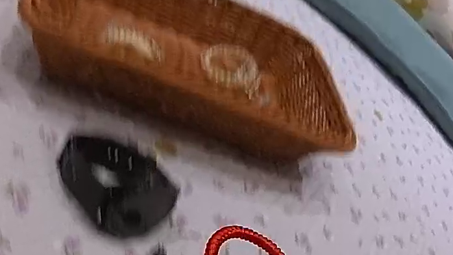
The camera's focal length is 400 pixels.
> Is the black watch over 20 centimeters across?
Nope
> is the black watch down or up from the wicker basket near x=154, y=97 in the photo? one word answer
down
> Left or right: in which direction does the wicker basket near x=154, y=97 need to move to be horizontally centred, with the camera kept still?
right
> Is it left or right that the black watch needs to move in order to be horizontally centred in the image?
right
